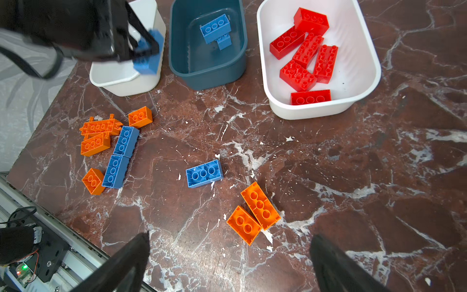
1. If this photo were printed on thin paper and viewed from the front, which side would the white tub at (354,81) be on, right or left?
Right.
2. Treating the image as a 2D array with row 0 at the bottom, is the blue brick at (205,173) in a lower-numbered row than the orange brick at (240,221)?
No.
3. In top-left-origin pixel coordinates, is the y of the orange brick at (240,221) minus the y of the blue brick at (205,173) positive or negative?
Positive.
